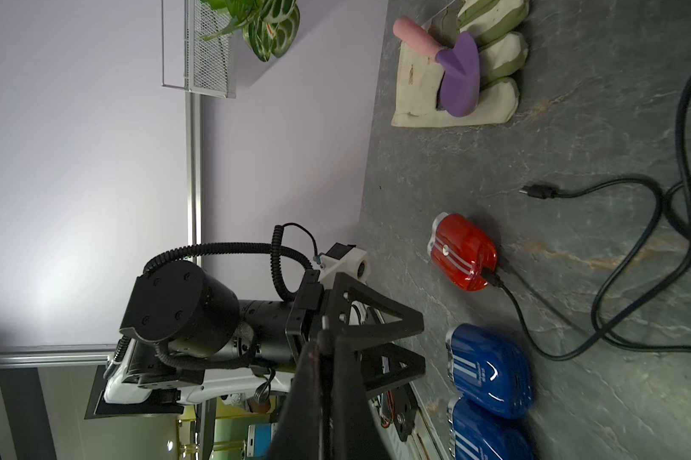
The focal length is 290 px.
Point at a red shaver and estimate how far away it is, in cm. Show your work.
Pixel: (460, 246)
Endpoints: (442, 270), (481, 231)
Apparent span = sqrt((481 - 442)^2 + (270 - 231)^2) = 55 px
Actual span: about 5.0 cm
Distance from the camera = focal length * actual span / apparent span = 290 * 5.0 / 55 = 26.4 cm
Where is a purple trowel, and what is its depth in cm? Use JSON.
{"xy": [460, 58], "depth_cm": 30.2}
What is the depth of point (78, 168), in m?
0.618
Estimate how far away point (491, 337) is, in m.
0.233
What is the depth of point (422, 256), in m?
0.383
